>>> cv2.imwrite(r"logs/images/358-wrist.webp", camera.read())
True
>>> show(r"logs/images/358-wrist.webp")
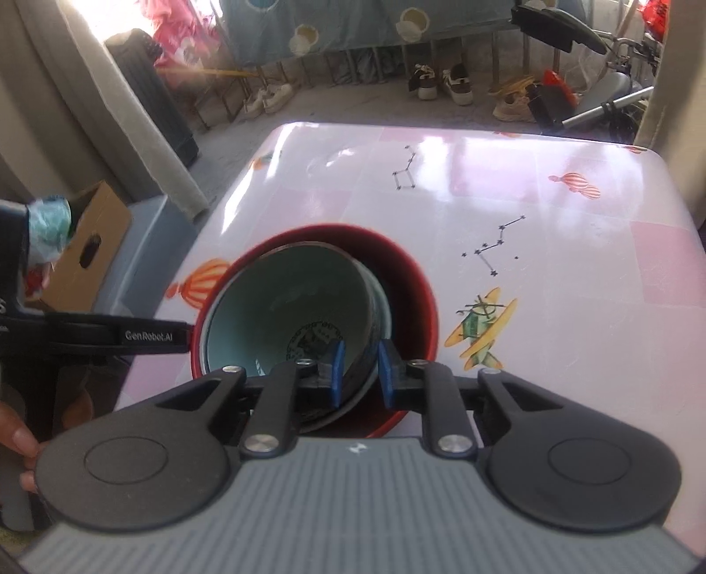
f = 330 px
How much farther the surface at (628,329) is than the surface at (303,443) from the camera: 13.2 centimeters.
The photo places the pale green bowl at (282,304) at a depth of 20.2 centimeters.
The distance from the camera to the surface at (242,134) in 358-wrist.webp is 154.9 centimeters.
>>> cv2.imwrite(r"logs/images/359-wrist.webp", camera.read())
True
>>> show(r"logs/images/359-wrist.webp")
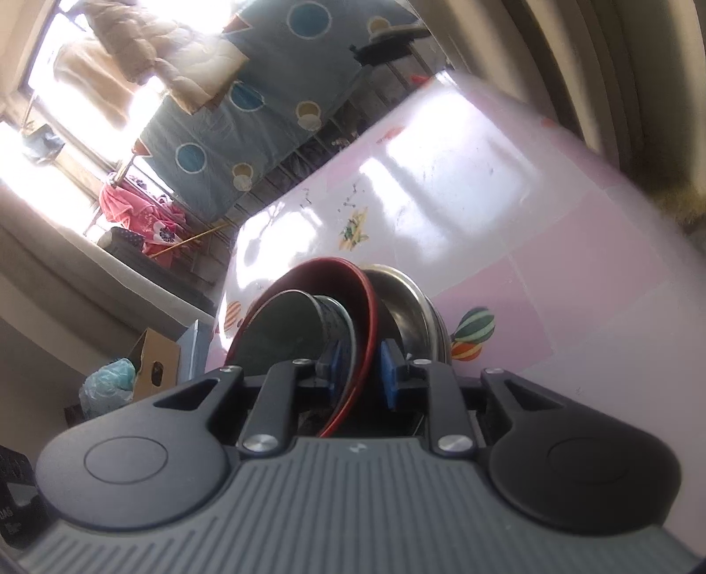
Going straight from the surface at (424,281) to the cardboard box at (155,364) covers 81.0 centimeters.
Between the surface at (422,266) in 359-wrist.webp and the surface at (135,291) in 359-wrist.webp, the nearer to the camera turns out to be the surface at (422,266) in 359-wrist.webp.
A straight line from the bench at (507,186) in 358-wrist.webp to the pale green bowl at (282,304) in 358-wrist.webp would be 23.8 centimeters long.
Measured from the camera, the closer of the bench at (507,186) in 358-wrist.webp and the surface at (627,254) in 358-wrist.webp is the surface at (627,254) in 358-wrist.webp.
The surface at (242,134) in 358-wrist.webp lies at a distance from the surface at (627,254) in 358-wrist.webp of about 173.4 centimeters.
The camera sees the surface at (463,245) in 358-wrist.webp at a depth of 27.1 centimeters.
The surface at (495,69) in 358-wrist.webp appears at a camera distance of 113.9 centimeters.
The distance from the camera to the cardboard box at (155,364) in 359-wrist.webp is 76.0 centimeters.
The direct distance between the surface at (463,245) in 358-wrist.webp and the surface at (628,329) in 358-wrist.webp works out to 15.9 centimeters.
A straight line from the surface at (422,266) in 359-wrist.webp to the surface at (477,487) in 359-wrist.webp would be 28.3 centimeters long.
